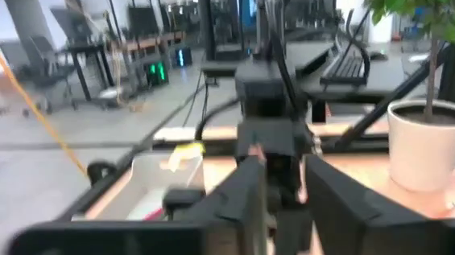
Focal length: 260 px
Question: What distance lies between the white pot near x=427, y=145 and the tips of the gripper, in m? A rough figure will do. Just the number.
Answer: 0.41

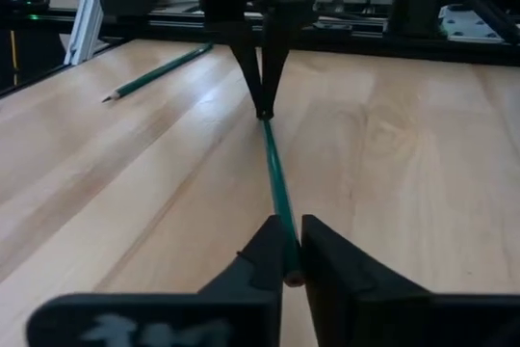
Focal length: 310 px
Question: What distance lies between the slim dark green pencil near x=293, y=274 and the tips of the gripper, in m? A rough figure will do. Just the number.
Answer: 0.02

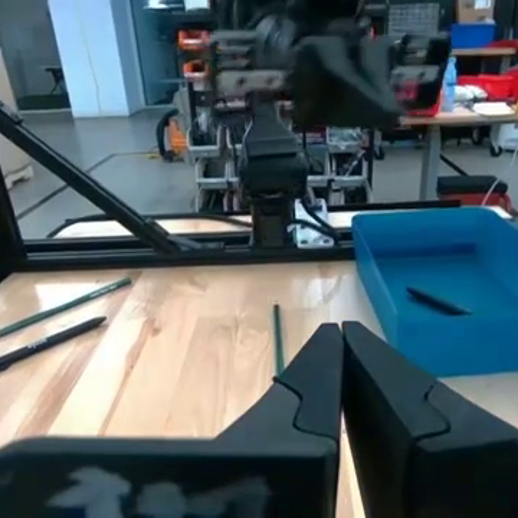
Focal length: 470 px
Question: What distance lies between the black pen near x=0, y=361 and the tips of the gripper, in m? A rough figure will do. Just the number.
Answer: 0.44

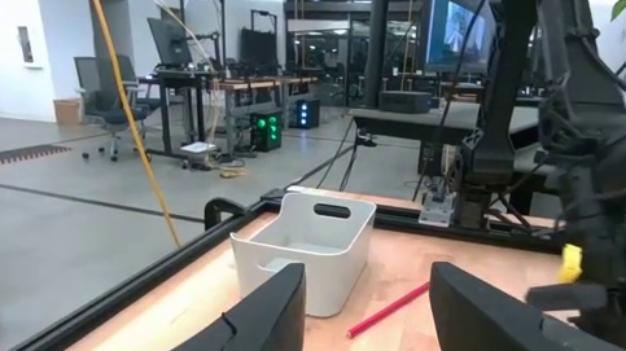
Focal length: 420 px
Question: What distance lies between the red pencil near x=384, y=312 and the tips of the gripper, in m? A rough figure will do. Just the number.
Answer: 0.39

